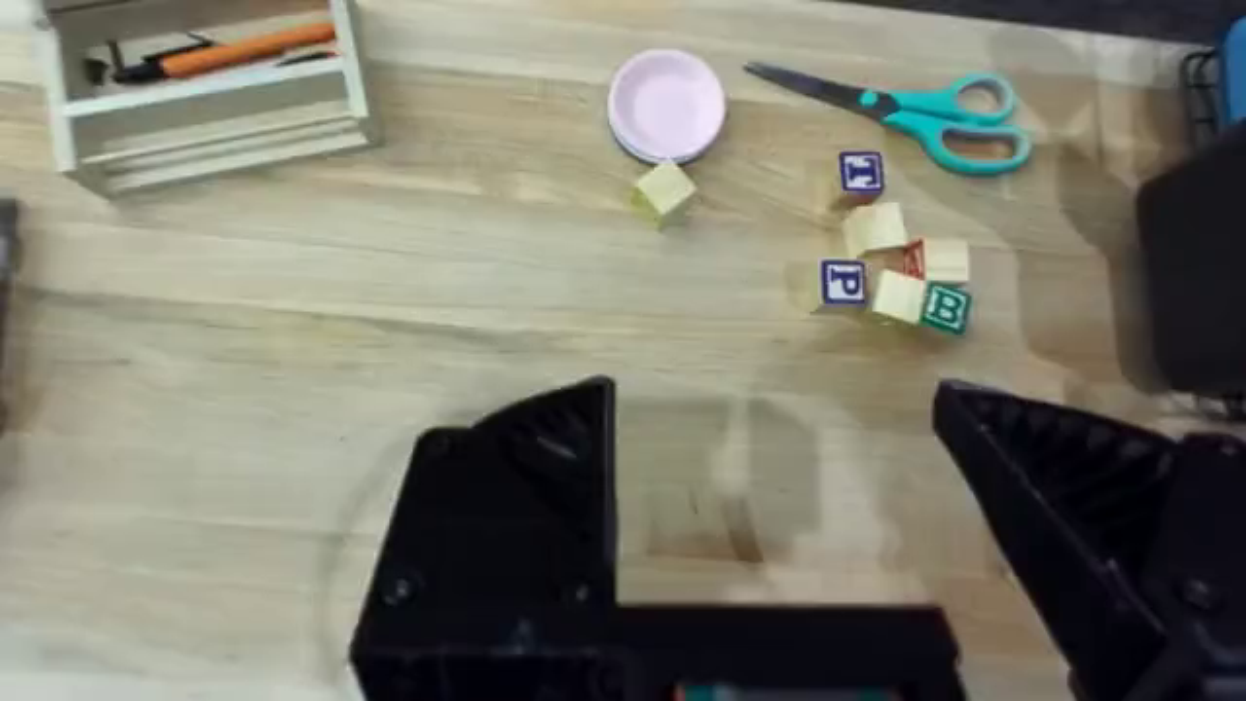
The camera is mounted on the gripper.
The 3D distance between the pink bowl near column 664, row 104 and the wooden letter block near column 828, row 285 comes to 17.4 centimeters.
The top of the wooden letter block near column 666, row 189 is 3.2 centimeters above the table.
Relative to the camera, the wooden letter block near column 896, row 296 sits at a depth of 46.3 centimeters.
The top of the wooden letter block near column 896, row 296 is 3.1 centimeters above the table.
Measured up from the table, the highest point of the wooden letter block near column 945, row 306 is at 3.2 centimeters.
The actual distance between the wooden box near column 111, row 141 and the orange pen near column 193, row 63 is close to 7.4 centimeters.
